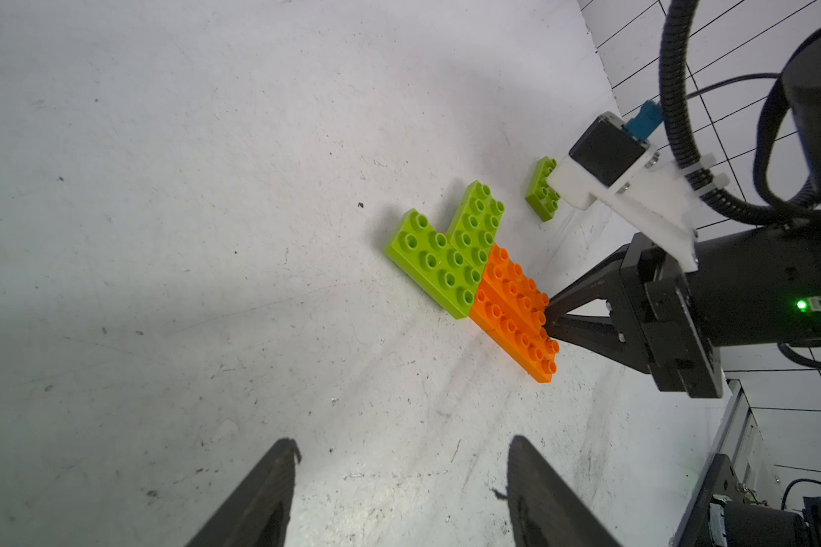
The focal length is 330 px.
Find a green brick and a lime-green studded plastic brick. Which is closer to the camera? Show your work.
Green brick: pixel (476, 221), depth ≈ 22.4 cm
Lime-green studded plastic brick: pixel (419, 250), depth ≈ 19.4 cm
Comparison: 19.4 < 22.4
Closer to the camera: lime-green studded plastic brick
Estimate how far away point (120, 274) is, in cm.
12.6
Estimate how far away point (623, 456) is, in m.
0.289
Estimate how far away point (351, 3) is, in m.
0.245
